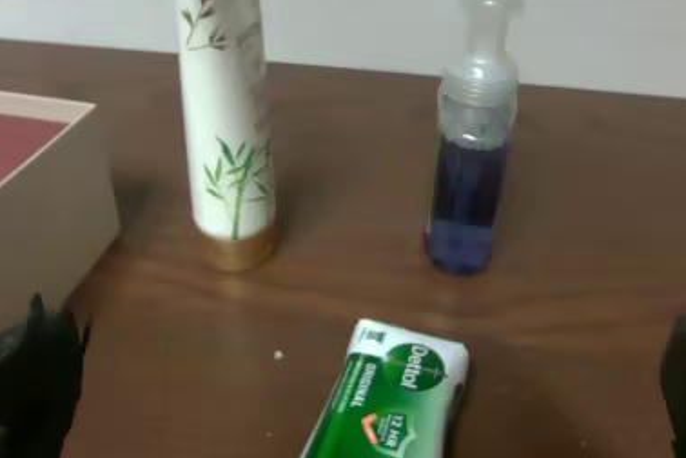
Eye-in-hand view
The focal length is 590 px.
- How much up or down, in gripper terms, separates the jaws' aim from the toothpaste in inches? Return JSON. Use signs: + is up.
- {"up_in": -5.1}
